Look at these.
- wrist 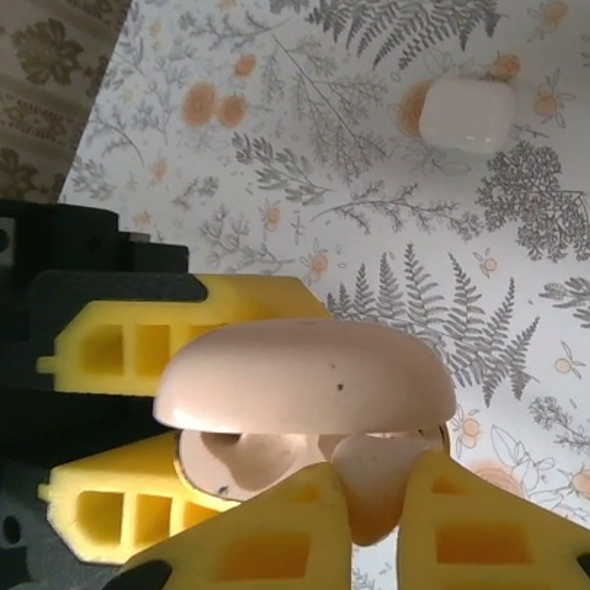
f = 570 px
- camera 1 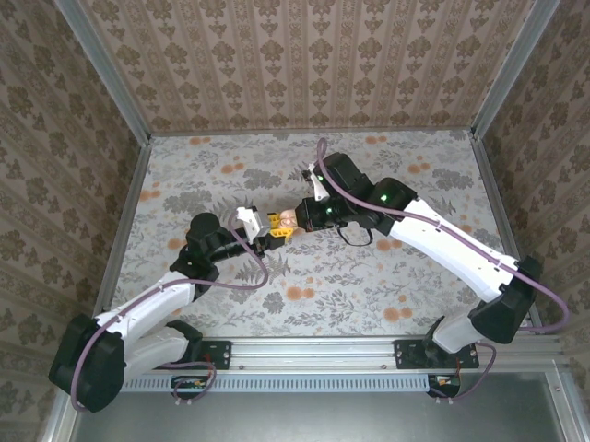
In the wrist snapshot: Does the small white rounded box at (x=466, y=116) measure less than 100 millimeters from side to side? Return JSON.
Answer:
{"answer": true}
